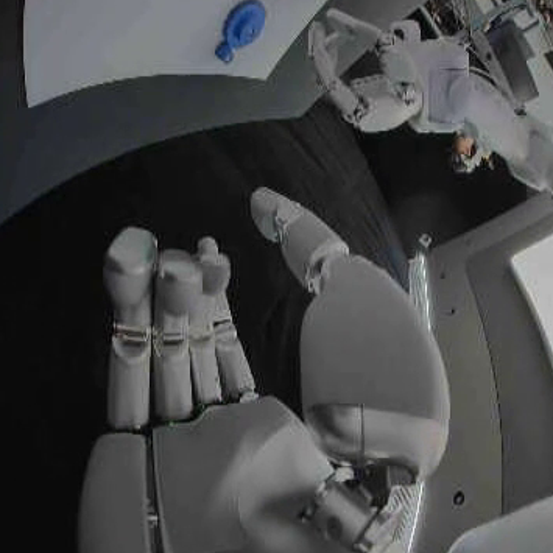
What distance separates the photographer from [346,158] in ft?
7.097

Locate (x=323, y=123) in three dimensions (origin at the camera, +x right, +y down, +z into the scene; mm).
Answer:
(486, -1221, 1857)

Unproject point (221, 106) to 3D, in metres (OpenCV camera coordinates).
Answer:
(-0.101, -0.265, 0.344)

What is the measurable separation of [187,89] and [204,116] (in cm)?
9.3

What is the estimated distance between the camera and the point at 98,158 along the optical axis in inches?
7.98

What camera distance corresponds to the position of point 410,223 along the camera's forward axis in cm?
328.2

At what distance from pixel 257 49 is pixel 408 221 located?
12.766 feet

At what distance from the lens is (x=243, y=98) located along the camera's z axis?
37.2 centimetres

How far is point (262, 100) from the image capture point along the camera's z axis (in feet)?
1.426

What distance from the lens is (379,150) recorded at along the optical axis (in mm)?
2920

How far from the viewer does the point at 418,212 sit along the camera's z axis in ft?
10.251

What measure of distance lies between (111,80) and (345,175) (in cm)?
215.9

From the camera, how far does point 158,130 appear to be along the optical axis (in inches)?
10.45

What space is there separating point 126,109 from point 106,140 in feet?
0.148

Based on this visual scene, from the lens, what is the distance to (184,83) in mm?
227

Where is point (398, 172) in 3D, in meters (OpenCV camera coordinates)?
(2.020, -1.364, 2.966)

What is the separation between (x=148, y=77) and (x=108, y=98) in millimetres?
52
